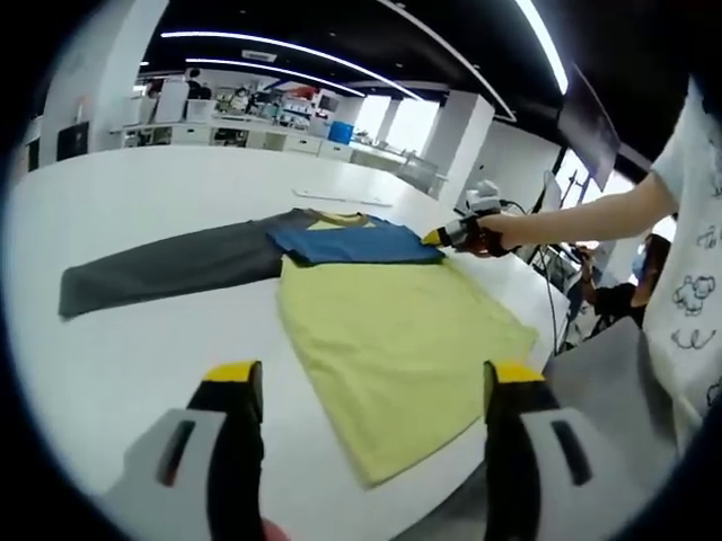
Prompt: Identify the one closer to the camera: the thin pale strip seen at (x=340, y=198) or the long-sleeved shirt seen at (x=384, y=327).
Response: the long-sleeved shirt

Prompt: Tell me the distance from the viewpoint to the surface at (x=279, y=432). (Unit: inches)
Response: 5.0 inches from the camera.

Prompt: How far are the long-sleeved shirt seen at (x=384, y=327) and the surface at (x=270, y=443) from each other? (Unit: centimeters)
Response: It's about 17.0 centimeters.

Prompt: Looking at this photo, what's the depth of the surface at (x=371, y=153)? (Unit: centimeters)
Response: Somewhere near 290.4 centimeters.

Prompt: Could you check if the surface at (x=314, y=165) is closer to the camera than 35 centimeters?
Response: Nope

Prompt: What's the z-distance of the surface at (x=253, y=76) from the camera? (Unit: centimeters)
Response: Estimated at 453.7 centimeters.

